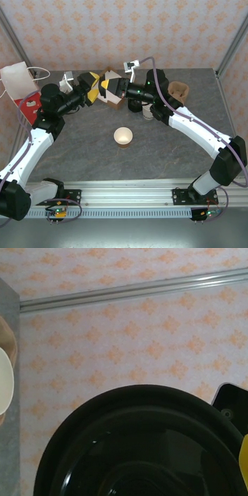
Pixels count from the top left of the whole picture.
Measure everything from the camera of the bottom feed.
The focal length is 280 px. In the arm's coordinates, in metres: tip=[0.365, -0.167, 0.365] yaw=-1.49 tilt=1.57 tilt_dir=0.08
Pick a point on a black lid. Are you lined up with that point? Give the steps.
Black lid: at (143, 456)
Where the gripper would land if it went straight down: (111, 445)
Gap right in the image ≈ 0.007 m
Gap up in the image ≈ 0.000 m
Image right, in the arm's axes = (cos(yaw), sin(yaw)) = (cos(-1.49), sin(-1.49)) = (0.081, -0.997)
Image up, in the arm's axes = (-sin(yaw), cos(yaw)) = (0.997, 0.081)
Move = gap right × image right + gap up × image up = 0.007 × (0.081, -0.997) + 0.000 × (0.997, 0.081) = (0.001, -0.007) m
New position = tip + move = (0.365, -0.167) + (0.001, -0.007) = (0.366, -0.174) m
Distance to move = √(0.001² + (-0.007)²) = 0.007 m
Lined up (within 0.02 m)? 0.007 < 0.02, so yes
